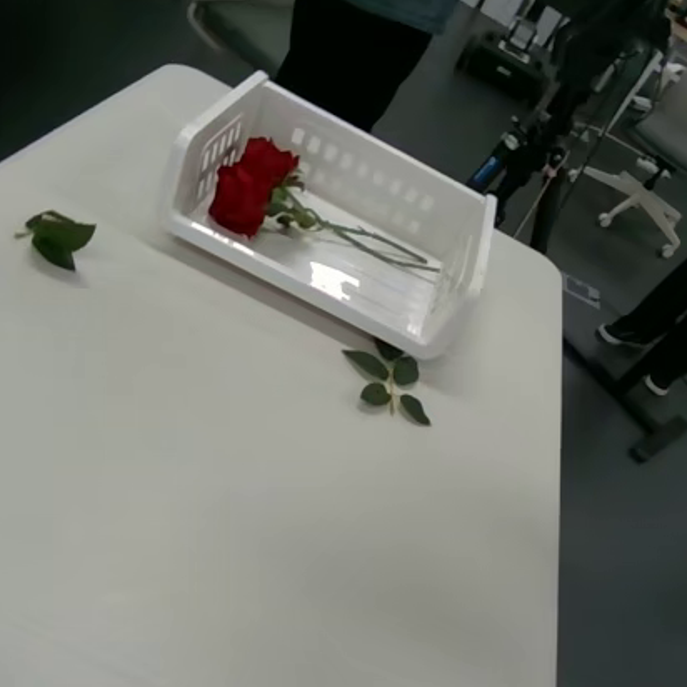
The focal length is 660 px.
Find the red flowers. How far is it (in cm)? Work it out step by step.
Location: (250, 189)
Edges: (221, 169), (271, 198)
Size in the image = sqrt((271 - 221)**2 + (198 - 169)**2) = 58 px
Real size ~ 6.6 cm
Depth = focal length * real size / size in the image = 660 * 6.6 / 58 = 75.1 cm
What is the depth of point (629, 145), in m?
4.28
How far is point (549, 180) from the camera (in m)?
1.30
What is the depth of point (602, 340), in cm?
257.7
